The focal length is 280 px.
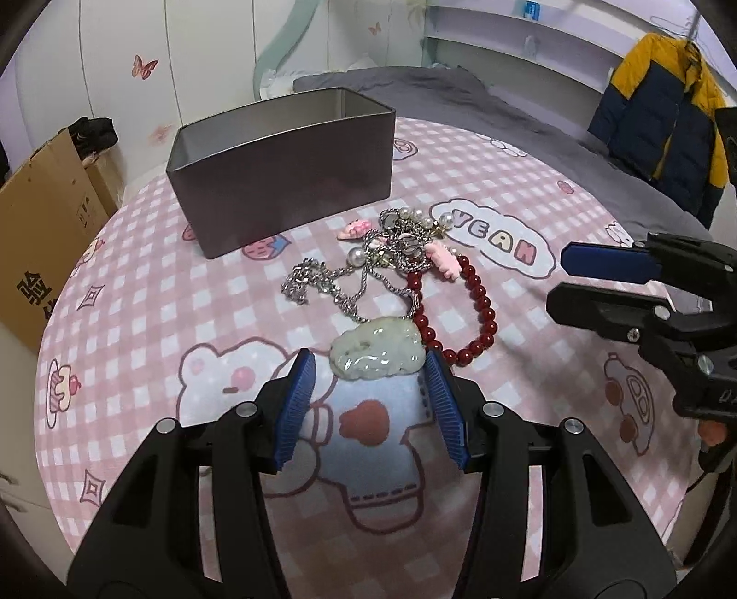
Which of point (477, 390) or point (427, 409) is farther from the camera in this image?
point (427, 409)

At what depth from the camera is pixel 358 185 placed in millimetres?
183

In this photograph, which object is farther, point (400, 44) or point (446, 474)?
point (400, 44)

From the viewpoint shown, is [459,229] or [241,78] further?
[241,78]

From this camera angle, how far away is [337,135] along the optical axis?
0.148 m

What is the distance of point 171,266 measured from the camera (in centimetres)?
15.9

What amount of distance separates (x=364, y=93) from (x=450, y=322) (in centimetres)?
119.1

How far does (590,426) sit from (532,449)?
0.261ft

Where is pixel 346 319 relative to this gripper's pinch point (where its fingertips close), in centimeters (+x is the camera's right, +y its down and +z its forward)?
(-1.2, -1.7, 0.9)

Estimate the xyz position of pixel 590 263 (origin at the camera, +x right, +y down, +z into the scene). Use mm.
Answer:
(113, -11, 115)

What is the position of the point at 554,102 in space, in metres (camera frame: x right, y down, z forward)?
(0.961, -0.952, 1.028)

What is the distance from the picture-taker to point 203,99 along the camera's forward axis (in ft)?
2.988

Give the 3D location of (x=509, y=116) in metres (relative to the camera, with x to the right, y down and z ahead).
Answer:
(0.589, -0.711, 0.951)

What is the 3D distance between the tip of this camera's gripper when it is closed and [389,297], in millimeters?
35

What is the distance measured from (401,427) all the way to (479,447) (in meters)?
0.047

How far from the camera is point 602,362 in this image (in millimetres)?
121

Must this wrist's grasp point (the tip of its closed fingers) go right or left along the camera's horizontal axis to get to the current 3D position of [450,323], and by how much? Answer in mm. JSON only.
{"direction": "right", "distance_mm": 40}

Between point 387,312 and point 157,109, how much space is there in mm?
1358

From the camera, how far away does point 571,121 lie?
3.310 feet

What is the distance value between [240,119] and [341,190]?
110 millimetres

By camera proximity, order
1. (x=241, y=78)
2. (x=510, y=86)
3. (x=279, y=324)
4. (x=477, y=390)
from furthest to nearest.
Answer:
1. (x=510, y=86)
2. (x=241, y=78)
3. (x=279, y=324)
4. (x=477, y=390)

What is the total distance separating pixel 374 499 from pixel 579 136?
1640 mm

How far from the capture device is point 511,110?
3.331ft

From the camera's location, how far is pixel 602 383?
0.113 meters

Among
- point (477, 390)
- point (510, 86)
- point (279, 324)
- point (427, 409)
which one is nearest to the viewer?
point (477, 390)

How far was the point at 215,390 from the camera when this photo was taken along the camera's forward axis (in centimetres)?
11.2

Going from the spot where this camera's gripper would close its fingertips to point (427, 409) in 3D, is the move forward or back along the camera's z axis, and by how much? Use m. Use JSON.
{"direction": "back", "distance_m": 0.019}
